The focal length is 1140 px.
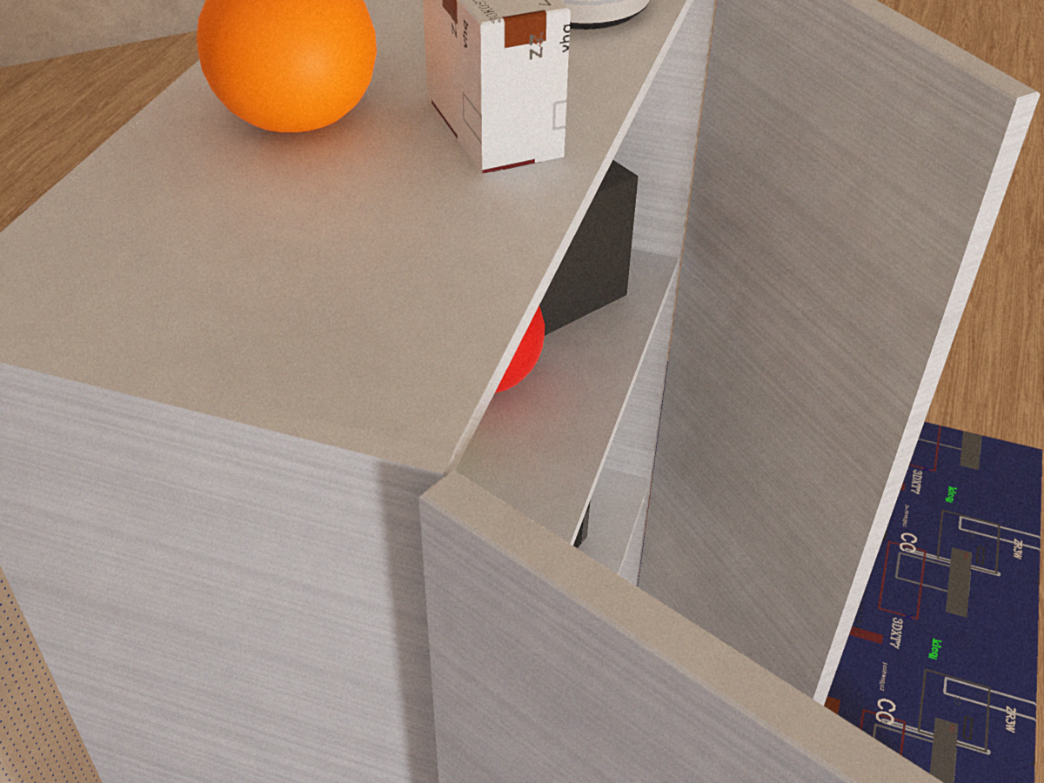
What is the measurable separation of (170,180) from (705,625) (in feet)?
2.028

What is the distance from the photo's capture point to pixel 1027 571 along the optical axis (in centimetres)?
113.1

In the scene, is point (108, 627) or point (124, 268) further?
point (108, 627)

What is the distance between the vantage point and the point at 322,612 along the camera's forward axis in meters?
0.388

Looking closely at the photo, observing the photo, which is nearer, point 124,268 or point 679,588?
point 124,268

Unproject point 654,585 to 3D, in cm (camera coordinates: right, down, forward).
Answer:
(11.3, 16.6, 97.6)

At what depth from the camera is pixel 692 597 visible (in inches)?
36.15

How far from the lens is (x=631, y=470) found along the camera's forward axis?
0.910 metres

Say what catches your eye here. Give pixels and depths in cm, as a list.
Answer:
- box (499, 76): 41.0 cm

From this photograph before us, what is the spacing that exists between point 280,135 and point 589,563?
0.795ft

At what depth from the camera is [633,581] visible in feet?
3.281

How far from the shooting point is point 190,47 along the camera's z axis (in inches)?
142.73

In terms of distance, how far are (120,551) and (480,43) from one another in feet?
0.718

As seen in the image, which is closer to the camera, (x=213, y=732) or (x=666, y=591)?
(x=213, y=732)

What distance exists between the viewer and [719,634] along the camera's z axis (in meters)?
0.897

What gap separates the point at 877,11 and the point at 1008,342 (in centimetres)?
227.6

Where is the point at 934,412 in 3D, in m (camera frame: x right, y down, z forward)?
(0.881, 0.045, 2.440)

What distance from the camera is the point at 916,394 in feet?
1.971
